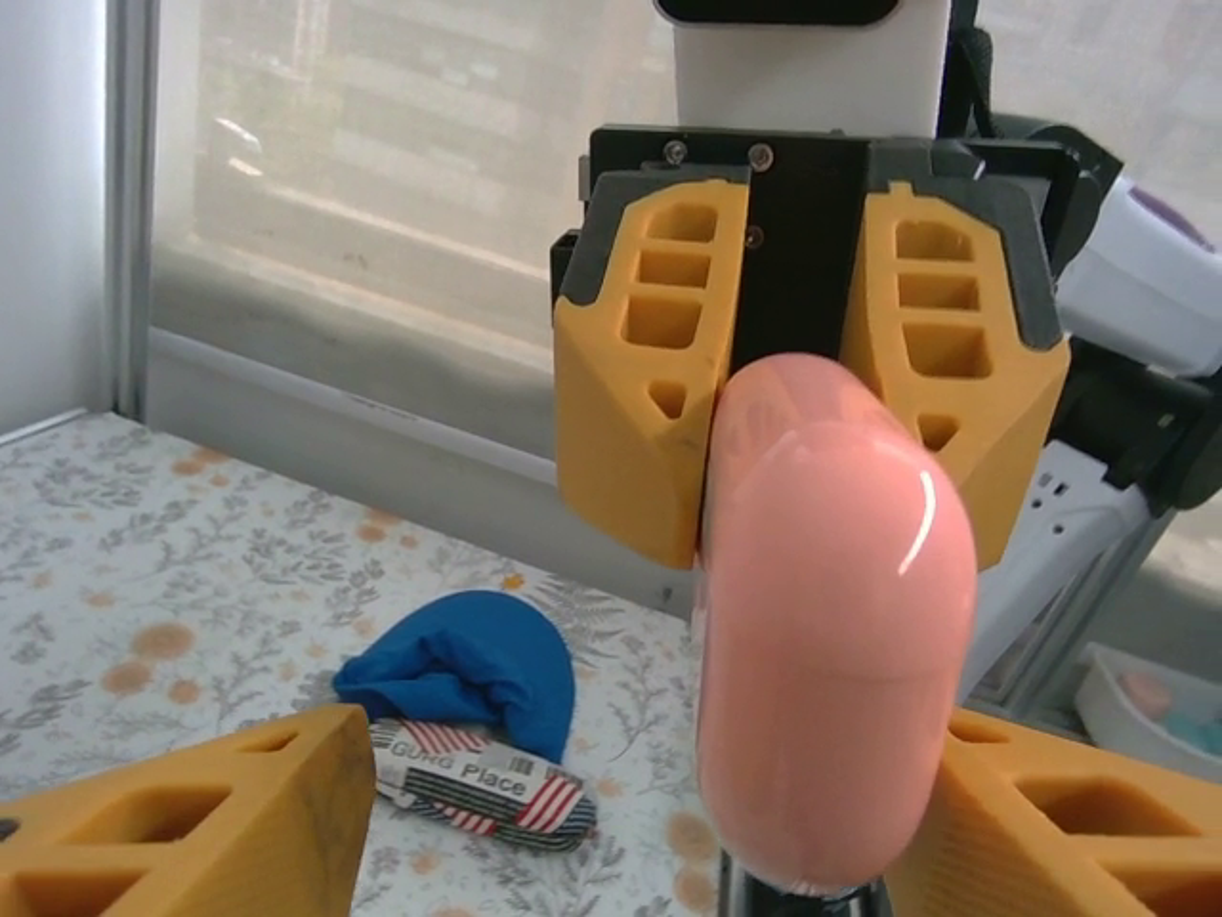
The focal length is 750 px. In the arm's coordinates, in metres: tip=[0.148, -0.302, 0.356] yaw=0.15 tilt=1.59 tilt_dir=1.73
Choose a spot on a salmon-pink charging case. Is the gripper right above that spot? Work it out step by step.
Salmon-pink charging case: at (837, 553)
Spot straight below the gripper: (618, 739)
Error right in the image ≈ 0.005 m
Error up in the image ≈ -0.023 m (measured in the arm's xy plane; from this camera angle, the point appears above the landing spot)
Image right, in the arm's axes = (cos(yaw), sin(yaw)) = (cos(0.15), sin(0.15)) = (0.989, 0.149)
Image up, in the arm's axes = (-sin(yaw), cos(yaw)) = (-0.149, 0.989)
Move = error right × image right + error up × image up = 0.005 × (0.989, 0.149) + (-0.023) × (-0.149, 0.989) = (0.008, -0.022) m
Target = tip + move = (0.148, -0.302) + (0.008, -0.022) = (0.156, -0.324) m
Distance to move = √(0.008² + (-0.022)²) = 0.023 m
Lined up (within 0.02 m)? 0.023 ≥ 0.02, so no
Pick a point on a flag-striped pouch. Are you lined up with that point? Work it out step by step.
Flag-striped pouch: at (447, 774)
Spot straight below the gripper: (618, 739)
Error right in the image ≈ -0.026 m
Error up in the image ≈ 0.272 m (measured in the arm's xy plane; from this camera angle, the point appears below the landing spot)
Image right, in the arm's axes = (cos(yaw), sin(yaw)) = (cos(0.15), sin(0.15)) = (0.989, 0.149)
Image up, in the arm's axes = (-sin(yaw), cos(yaw)) = (-0.149, 0.989)
Move = error right × image right + error up × image up = -0.026 × (0.989, 0.149) + 0.272 × (-0.149, 0.989) = (-0.066, 0.265) m
Target = tip + move = (0.148, -0.302) + (-0.066, 0.265) = (0.082, -0.037) m
Distance to move = √((-0.066)² + 0.265²) = 0.273 m
Lined up (within 0.02 m)? 0.273 ≥ 0.02, so no
